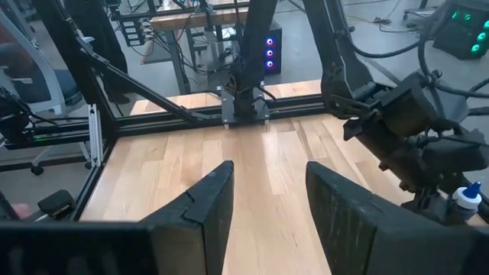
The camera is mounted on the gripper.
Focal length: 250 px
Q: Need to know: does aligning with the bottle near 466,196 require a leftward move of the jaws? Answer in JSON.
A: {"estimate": false}
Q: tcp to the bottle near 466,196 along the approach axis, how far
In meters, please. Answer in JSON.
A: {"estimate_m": 0.197}
